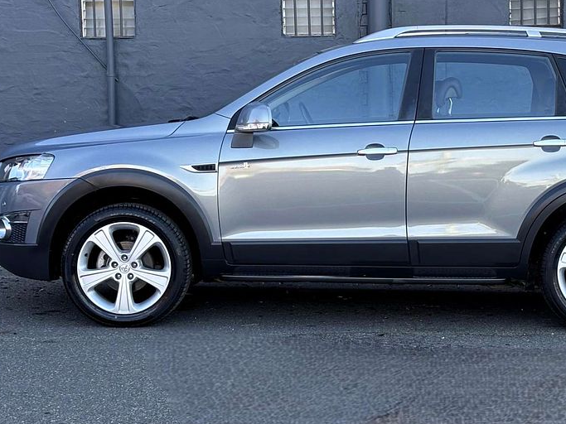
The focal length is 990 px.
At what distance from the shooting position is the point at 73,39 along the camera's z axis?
9.50 m

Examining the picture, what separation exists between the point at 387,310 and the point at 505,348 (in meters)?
1.31

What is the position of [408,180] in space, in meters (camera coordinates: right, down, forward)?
(0.79, -0.20, 6.19)

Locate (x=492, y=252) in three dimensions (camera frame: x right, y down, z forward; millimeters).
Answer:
(1328, 262, 6186)

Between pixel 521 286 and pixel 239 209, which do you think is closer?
pixel 239 209

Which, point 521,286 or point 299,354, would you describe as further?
point 521,286

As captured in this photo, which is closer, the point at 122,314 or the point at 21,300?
the point at 122,314

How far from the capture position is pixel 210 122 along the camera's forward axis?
21.4 ft

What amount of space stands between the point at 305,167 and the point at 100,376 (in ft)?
5.94

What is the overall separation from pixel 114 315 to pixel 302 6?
413cm

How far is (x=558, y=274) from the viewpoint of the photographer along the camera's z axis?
617 cm

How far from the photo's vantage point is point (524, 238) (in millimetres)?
6158

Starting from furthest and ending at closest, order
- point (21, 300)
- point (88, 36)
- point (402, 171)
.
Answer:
point (88, 36) > point (21, 300) > point (402, 171)

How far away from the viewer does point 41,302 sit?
25.0 feet

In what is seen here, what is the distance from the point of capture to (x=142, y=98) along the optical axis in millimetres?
9502

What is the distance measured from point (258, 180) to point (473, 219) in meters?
1.39

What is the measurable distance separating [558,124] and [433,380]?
6.45 ft

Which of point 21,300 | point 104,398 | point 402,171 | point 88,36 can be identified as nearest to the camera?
point 104,398

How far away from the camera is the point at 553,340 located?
6.01 meters

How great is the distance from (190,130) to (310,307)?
161 centimetres

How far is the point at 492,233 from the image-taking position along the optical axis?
20.3 ft

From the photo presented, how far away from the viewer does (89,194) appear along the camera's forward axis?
6.55m

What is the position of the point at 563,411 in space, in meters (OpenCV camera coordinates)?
(1.34, 0.96, 4.66)
